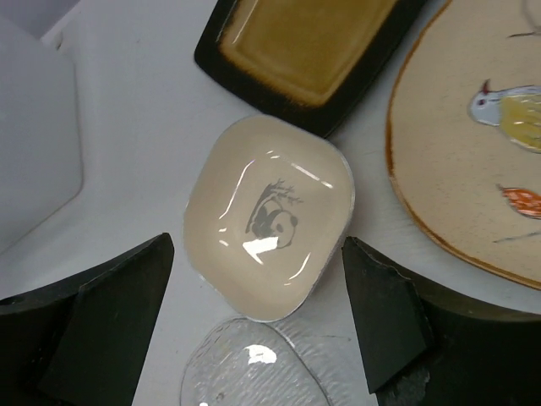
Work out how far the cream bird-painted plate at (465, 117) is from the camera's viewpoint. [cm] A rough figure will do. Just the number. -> 20
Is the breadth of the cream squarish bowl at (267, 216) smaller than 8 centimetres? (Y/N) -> N
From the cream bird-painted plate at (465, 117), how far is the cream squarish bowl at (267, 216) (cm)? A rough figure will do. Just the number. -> 16
